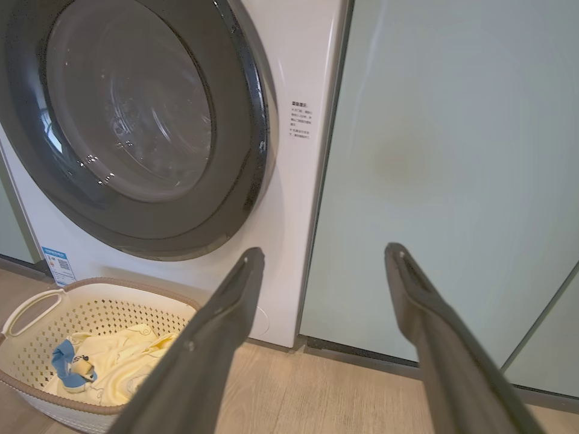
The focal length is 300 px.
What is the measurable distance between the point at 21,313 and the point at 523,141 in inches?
31.66

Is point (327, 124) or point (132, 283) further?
point (132, 283)

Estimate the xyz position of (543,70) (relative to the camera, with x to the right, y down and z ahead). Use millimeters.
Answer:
(299, -174, 307)

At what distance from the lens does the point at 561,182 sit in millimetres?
356

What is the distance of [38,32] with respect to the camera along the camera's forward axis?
453mm

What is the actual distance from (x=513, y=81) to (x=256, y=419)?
66.9 centimetres

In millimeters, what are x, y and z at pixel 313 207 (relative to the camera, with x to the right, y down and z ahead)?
(39, -16, 470)

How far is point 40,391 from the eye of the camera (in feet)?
1.389

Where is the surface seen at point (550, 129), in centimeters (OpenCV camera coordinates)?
(33.1, -11.1, 33.2)

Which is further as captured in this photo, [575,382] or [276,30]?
[575,382]

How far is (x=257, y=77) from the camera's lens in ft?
1.213

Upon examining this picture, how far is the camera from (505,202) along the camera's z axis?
389 mm

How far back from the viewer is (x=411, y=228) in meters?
0.443

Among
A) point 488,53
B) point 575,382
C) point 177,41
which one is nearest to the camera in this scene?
point 488,53

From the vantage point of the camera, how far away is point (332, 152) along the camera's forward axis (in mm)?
419

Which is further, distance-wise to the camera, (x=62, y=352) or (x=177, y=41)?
(x=62, y=352)

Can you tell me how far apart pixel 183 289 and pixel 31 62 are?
0.455m

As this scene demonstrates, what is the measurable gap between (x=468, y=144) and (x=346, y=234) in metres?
0.221

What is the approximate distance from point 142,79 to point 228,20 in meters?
0.194

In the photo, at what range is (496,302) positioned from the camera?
0.469m

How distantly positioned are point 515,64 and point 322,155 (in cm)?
26.1

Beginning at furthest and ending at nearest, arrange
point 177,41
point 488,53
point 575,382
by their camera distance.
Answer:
point 575,382, point 177,41, point 488,53

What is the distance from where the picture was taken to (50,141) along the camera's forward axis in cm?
53.2
